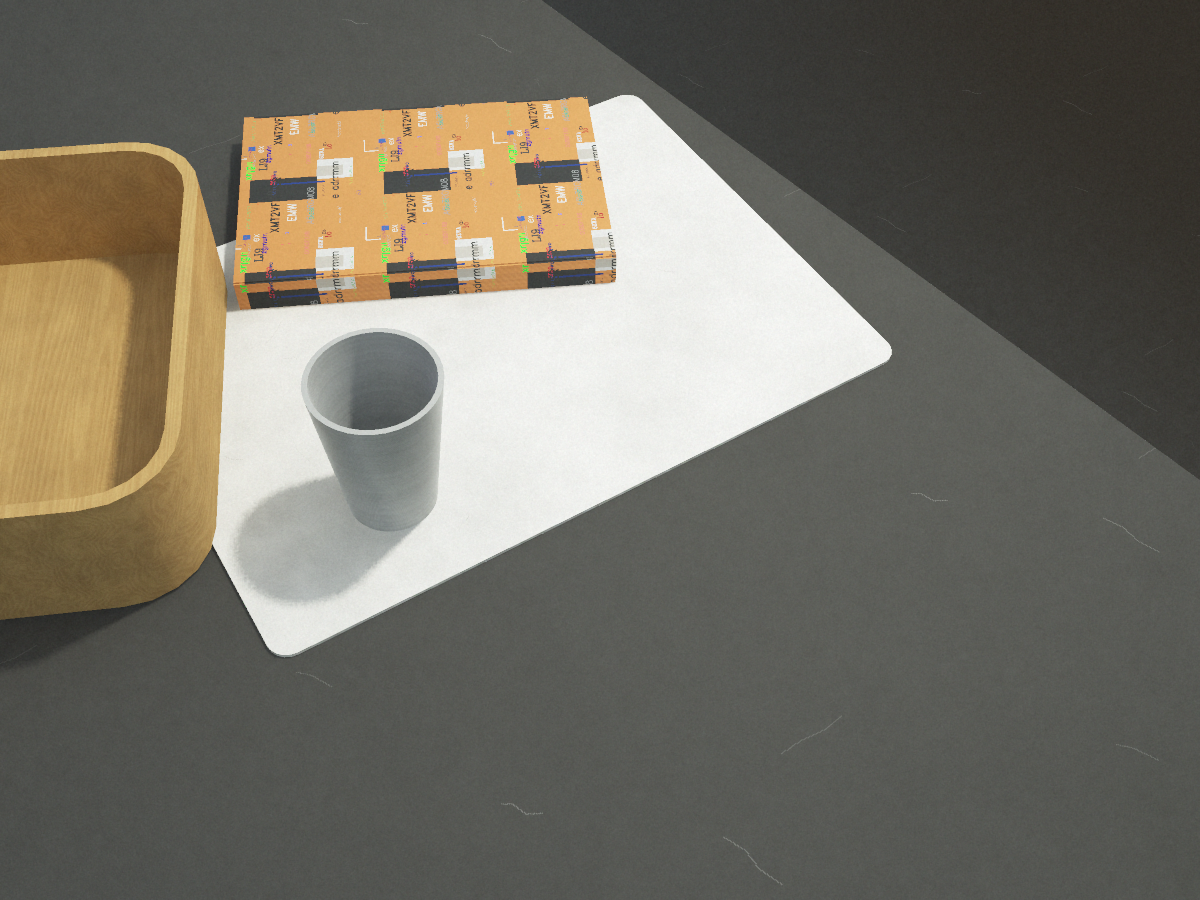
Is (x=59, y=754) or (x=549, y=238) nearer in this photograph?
(x=59, y=754)

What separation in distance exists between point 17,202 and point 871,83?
1421 mm

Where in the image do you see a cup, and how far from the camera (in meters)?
(375, 398), 0.702 meters

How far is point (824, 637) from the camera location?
677 mm

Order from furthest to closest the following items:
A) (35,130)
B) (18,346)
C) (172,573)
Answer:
(35,130), (18,346), (172,573)

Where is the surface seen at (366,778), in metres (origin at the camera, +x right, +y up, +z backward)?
(-0.109, -0.153, -0.626)

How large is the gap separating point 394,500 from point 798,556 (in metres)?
0.213

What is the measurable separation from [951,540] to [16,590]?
476 millimetres

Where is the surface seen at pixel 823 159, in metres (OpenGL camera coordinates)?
(0.305, 0.397, -1.835)

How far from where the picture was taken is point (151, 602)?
2.240 ft

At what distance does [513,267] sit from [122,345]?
23.3cm

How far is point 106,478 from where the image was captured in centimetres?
72.4

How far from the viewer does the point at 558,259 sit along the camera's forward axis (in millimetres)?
809

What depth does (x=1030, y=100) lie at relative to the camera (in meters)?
1.924

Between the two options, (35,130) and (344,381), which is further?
(35,130)

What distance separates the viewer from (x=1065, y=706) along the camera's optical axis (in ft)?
2.151

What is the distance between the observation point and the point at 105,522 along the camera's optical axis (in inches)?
24.61

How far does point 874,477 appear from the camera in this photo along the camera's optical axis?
29.16 inches
